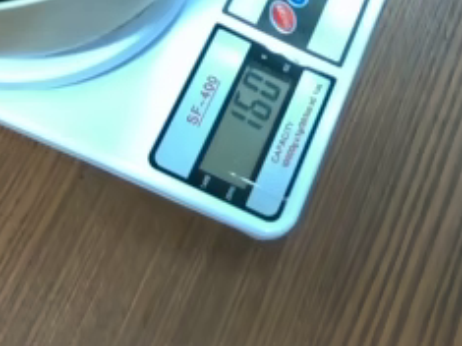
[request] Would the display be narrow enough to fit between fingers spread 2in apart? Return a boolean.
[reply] True
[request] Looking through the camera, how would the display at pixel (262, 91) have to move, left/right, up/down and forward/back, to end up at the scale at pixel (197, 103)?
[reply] 1.0in to the left, 0.2in down and 0.2in back.
